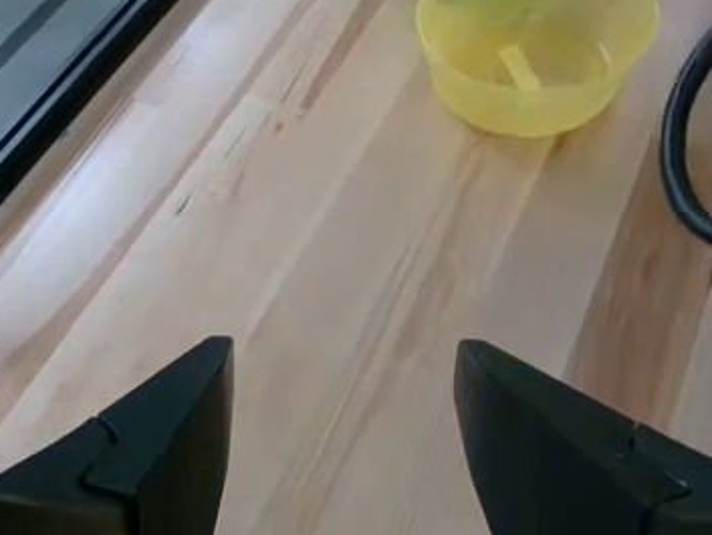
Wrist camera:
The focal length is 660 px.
### sideways move needed to align with the yellow plastic bowl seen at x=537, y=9? No need to be exact.
Right 13 centimeters.

### In the gripper's frame, what's the up/down move from the current aim to the yellow plastic bowl? No need to be exact.
Up 6 centimeters.

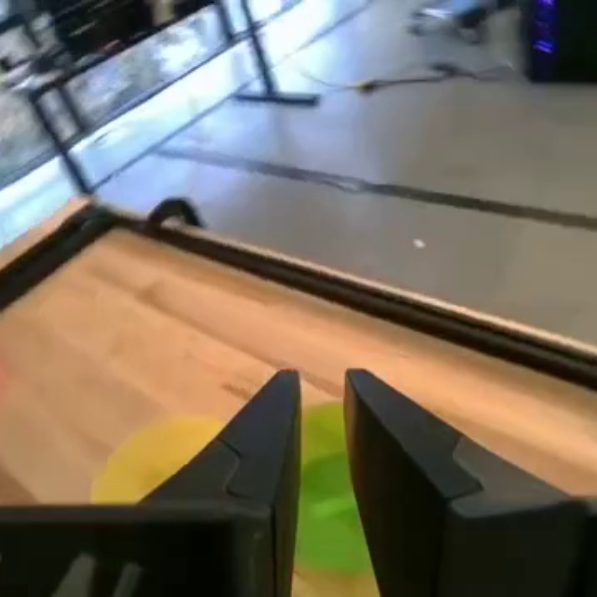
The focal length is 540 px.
### sideways move needed to align with the green bowl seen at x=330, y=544? No need to be exact.
Right 3 centimeters.

### In the gripper's frame, what's the up/down move from the current aim to the green bowl? No need to be exact.
Down 24 centimeters.

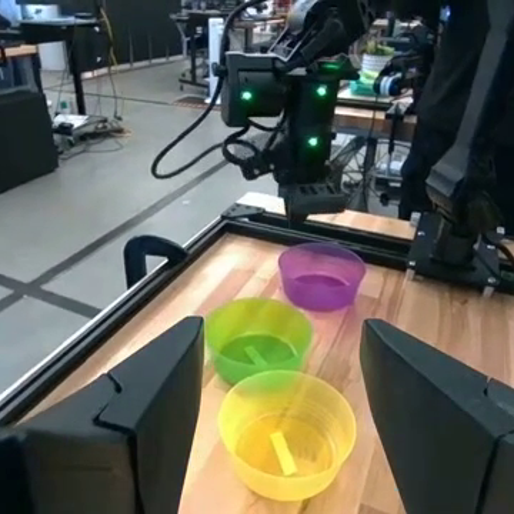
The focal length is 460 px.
### In the gripper's frame, what's the up/down move from the current aim to the yellow plastic bowl seen at x=289, y=421? No need to be exact.
Down 24 centimeters.

